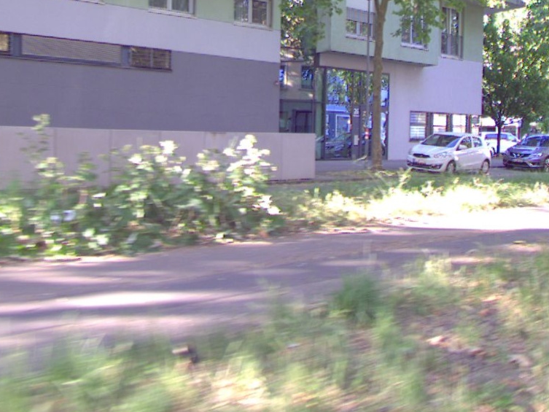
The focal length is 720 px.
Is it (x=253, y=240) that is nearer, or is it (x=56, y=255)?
(x=56, y=255)

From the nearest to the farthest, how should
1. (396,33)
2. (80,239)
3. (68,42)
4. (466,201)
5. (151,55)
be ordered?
(80,239) < (466,201) < (68,42) < (151,55) < (396,33)

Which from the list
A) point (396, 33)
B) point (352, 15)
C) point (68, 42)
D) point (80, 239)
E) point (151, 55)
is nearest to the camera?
point (80, 239)

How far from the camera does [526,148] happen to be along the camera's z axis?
30.7 meters

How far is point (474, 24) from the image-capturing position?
123 feet

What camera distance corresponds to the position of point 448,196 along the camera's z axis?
12462 millimetres

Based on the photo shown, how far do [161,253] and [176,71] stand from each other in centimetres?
1802

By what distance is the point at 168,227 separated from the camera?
8213 millimetres

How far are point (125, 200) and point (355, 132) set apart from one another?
935 inches

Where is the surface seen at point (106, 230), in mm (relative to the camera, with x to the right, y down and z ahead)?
(-1764, 254, 7537)

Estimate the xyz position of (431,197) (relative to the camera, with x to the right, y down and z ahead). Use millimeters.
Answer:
(2527, -149, 12007)

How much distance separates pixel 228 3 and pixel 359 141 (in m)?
9.05

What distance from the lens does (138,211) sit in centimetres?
782

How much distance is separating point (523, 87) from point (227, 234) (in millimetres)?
37216

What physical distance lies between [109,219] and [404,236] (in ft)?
11.3

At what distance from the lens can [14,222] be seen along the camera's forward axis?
688 cm

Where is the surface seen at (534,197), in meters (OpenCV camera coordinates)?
(4.84, -0.18, 14.06)

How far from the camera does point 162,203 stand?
888cm

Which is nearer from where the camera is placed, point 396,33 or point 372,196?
point 372,196

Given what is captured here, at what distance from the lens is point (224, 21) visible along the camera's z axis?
25607 millimetres

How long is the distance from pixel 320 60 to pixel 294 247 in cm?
2264

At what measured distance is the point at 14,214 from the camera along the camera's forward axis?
24.4ft

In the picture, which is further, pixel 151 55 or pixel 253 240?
pixel 151 55
